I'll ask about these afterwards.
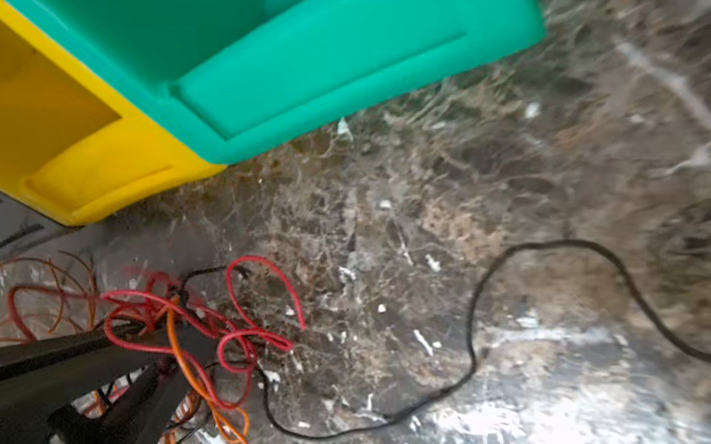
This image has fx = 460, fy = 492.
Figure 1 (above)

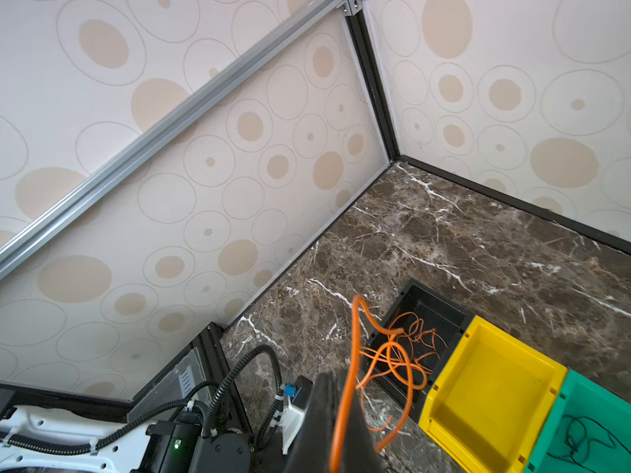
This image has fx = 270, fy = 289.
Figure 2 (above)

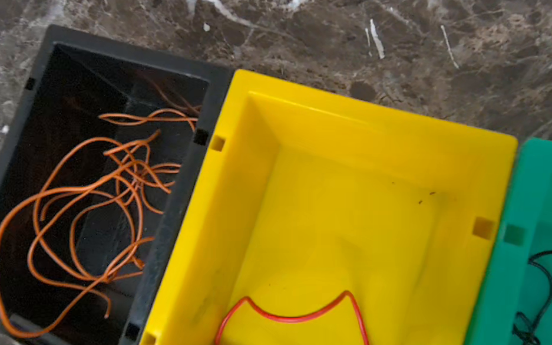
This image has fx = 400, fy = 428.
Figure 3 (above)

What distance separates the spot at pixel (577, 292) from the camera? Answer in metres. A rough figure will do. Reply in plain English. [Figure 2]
0.42 m, roughly.
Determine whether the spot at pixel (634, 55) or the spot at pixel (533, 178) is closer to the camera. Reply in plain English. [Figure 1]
That's the spot at pixel (634, 55).
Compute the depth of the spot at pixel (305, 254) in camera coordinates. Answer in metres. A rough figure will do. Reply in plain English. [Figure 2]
I'd say 0.75 m.
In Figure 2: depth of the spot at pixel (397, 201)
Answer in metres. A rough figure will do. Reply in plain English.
Roughly 0.71 m.
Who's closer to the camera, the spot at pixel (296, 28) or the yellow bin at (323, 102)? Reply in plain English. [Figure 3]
I'd say the yellow bin at (323, 102).
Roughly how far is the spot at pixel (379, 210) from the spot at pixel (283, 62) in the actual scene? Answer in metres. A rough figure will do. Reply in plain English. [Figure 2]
Somewhere around 0.40 m.
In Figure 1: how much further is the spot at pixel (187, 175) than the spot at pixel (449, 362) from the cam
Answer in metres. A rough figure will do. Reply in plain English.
0.04 m farther.
